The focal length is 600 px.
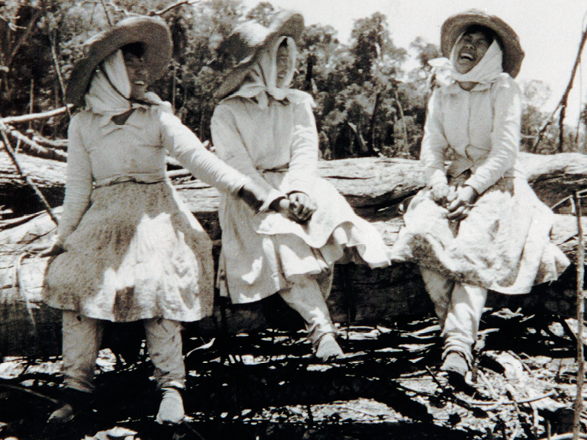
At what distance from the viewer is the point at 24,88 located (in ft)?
38.5

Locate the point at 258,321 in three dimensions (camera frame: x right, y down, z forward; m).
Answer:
(-0.21, 0.62, 3.67)

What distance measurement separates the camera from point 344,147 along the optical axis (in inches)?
404

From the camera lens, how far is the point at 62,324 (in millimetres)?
3378

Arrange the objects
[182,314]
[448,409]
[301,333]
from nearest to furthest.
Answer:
[182,314] < [301,333] < [448,409]

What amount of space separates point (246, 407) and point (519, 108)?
8.65ft

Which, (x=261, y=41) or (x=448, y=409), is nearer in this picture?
(x=261, y=41)

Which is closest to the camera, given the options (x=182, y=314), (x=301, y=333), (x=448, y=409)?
(x=182, y=314)

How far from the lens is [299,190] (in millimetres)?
3509

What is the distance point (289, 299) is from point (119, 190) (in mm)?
1196

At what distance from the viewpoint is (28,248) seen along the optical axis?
12.2ft

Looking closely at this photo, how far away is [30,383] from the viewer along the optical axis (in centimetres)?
547

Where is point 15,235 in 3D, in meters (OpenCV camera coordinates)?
(-1.97, 0.11, 4.33)

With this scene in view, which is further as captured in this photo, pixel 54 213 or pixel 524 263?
pixel 54 213

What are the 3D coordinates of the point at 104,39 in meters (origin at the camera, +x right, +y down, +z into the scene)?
(-1.08, -1.04, 3.47)

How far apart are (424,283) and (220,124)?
1580 mm

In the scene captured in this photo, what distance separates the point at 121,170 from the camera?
3.60 metres

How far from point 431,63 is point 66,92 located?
2317mm

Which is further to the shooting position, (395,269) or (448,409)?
(448,409)

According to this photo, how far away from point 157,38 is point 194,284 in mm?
1529

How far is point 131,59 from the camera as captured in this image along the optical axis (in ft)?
11.9

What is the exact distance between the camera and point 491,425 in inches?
203

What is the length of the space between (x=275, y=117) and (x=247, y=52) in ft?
1.42
